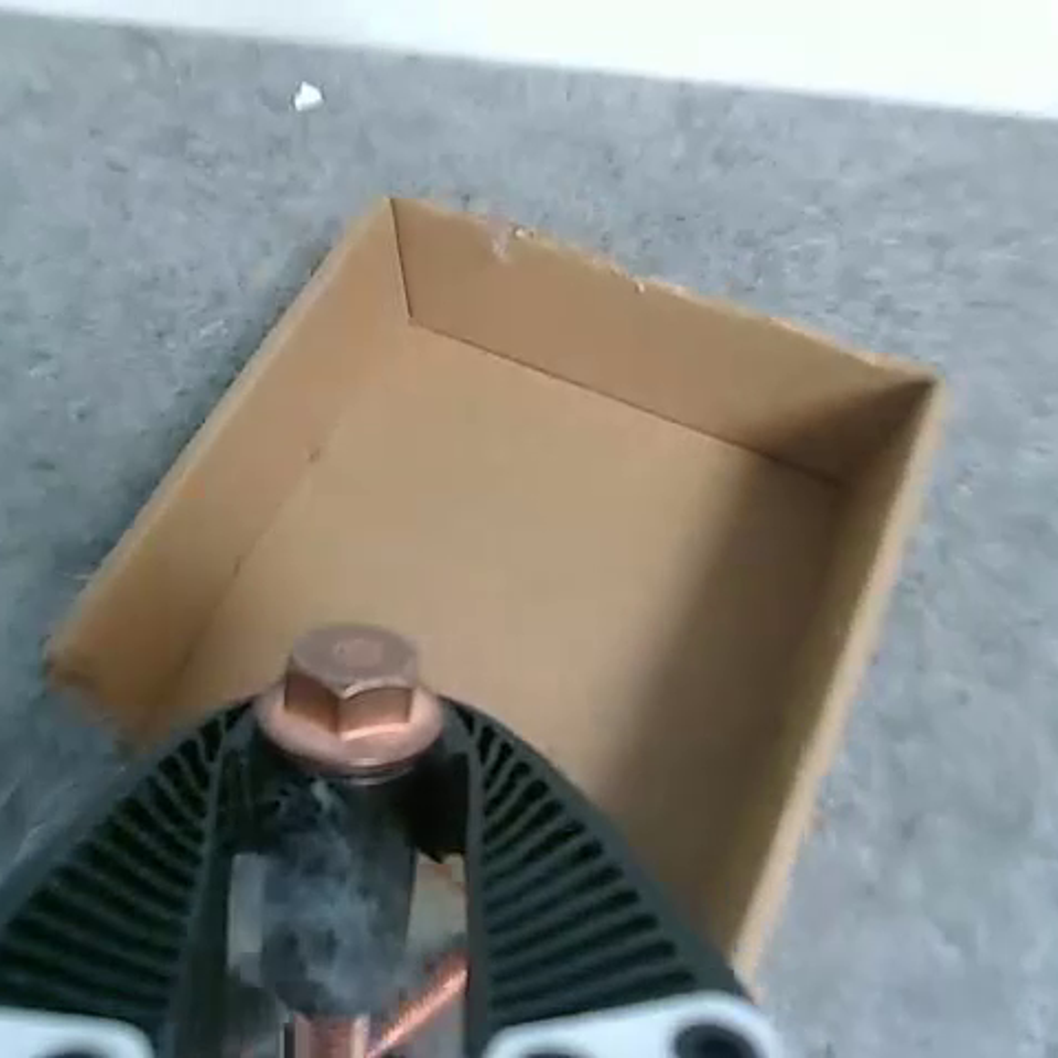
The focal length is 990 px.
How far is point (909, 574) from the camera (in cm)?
26.4
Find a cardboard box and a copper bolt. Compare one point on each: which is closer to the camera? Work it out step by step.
Cardboard box: pixel (624, 494), depth: about 27.9 cm
Copper bolt: pixel (349, 706), depth: about 10.8 cm
Comparison: 10.8 < 27.9
Closer: copper bolt
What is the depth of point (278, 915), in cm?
11.6
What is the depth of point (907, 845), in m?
0.231
